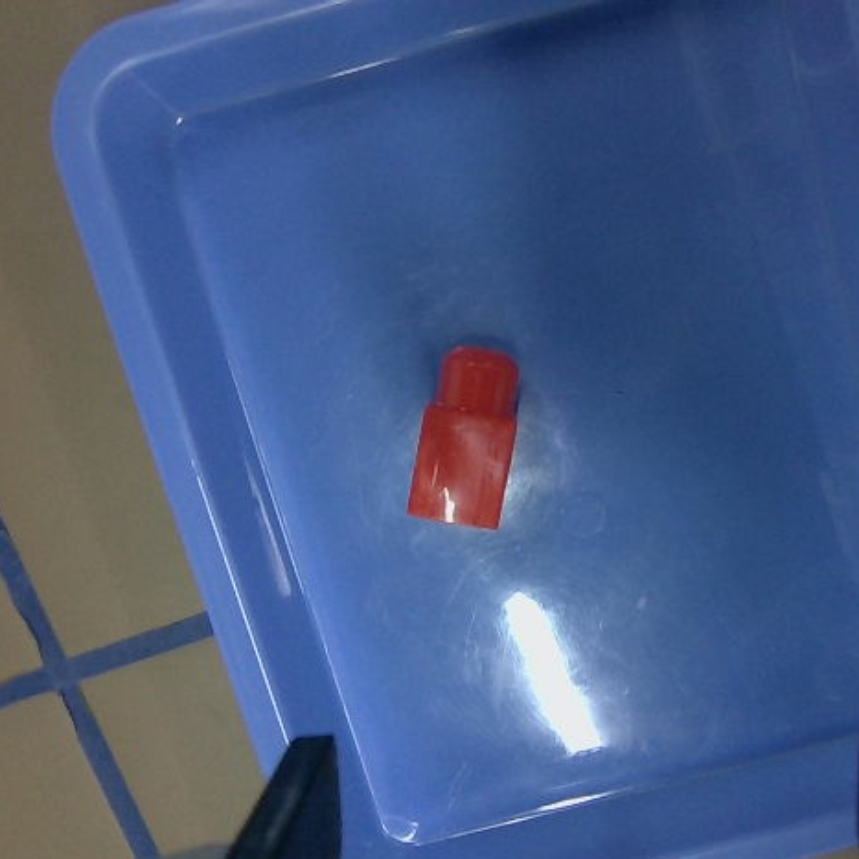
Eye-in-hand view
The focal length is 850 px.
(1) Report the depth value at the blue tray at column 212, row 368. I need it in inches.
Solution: 11.6 inches
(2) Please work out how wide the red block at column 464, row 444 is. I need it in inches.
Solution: 1.2 inches
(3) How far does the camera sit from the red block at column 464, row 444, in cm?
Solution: 27.8 centimeters
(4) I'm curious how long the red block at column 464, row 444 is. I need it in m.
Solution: 0.060 meters
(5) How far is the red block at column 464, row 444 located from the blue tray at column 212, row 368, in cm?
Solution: 9.4 centimeters
